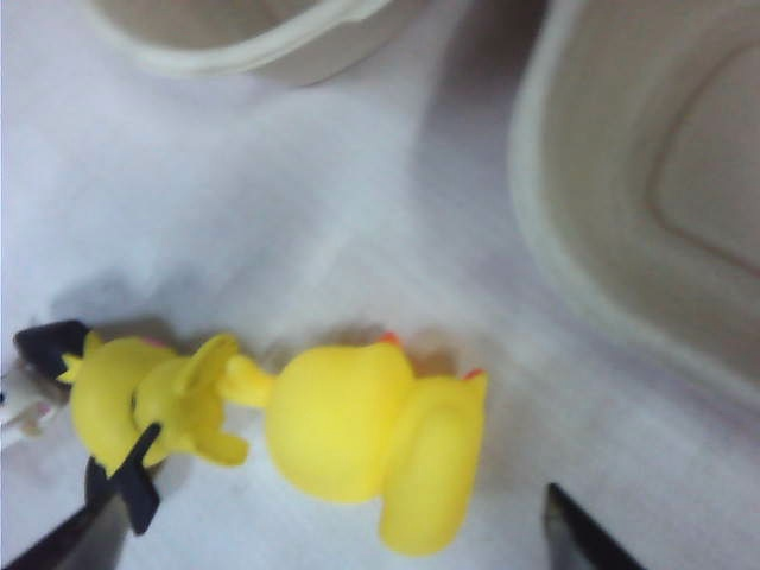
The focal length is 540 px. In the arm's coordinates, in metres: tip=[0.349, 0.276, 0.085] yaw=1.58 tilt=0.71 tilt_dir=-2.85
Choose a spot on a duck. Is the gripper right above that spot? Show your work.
Duck: at (368, 447)
Going straight down, the gripper lands at: (367, 470)
Error right in the image ≈ 0.000 m
Error up in the image ≈ 0.005 m
Image right, in the arm's axes = (cos(yaw), sin(yaw)) = (cos(1.58), sin(1.58)) = (-0.009, 1.000)
Image up, in the arm's axes = (-sin(yaw), cos(yaw)) = (-1.000, -0.009)
Move = error right × image right + error up × image up = 0.000 × (-0.009, 1.000) + 0.005 × (-1.000, -0.009) = (-0.005, 0.000) m
Target = tip + move = (0.349, 0.276) + (-0.005, 0.000) = (0.344, 0.276) m
Length of the move = √((-0.005)² + 0.000²) = 0.005 m
Lined up (within 0.02 m)? 0.005 < 0.02, so yes
